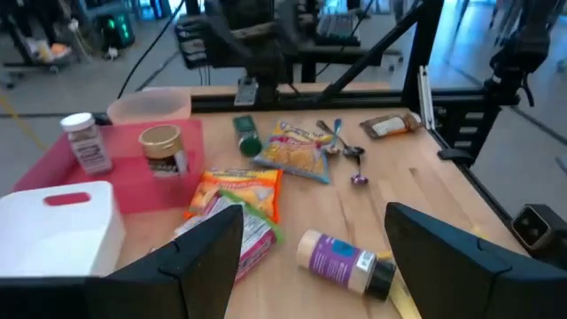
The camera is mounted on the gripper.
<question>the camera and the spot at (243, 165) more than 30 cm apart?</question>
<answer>yes</answer>
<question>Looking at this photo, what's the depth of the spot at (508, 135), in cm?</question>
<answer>about 221.6 cm</answer>
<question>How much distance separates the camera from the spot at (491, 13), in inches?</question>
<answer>about 184.6 in</answer>
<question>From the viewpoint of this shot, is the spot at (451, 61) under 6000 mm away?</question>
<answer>yes</answer>
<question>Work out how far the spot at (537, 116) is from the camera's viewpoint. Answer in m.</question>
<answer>about 2.432 m</answer>
